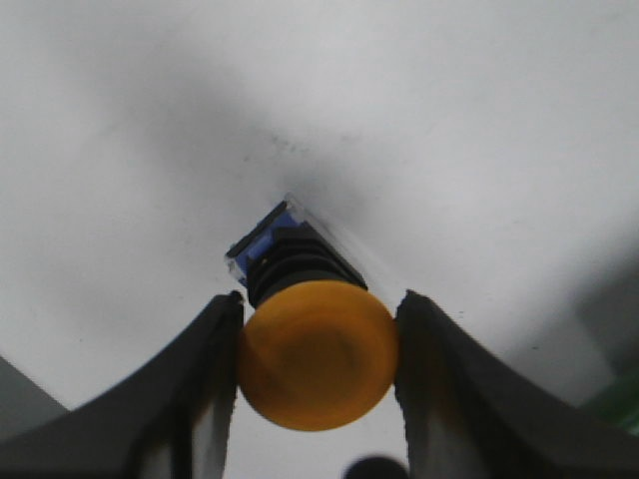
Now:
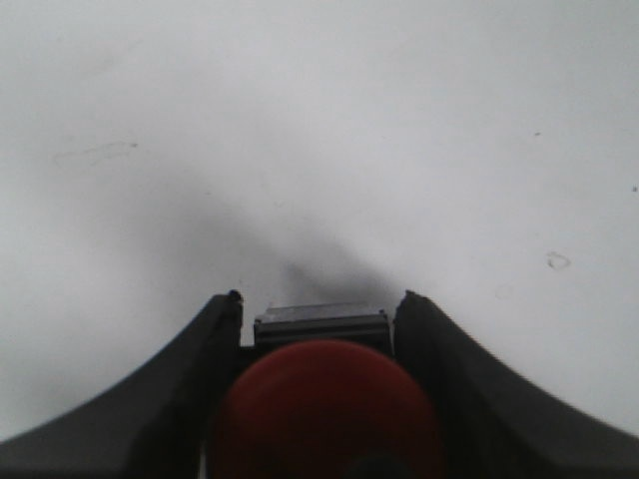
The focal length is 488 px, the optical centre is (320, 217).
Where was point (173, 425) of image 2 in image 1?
on the gripper
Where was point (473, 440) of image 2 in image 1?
on the gripper
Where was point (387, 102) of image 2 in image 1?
out of view
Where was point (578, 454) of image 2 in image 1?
on the gripper
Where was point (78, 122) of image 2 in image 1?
out of view
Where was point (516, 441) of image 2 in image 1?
on the gripper
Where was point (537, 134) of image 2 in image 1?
out of view
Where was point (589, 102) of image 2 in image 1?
out of view
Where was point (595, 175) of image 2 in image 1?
out of view
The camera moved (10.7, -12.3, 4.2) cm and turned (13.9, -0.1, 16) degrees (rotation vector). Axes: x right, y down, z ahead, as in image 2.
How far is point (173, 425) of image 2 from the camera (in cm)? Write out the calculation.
Same point in image 1: it moves with the camera, so can't triangulate
Estimated depth ≈ 7.6 cm
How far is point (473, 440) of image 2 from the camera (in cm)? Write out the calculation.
Same point in image 1: it moves with the camera, so can't triangulate
Estimated depth ≈ 7.9 cm
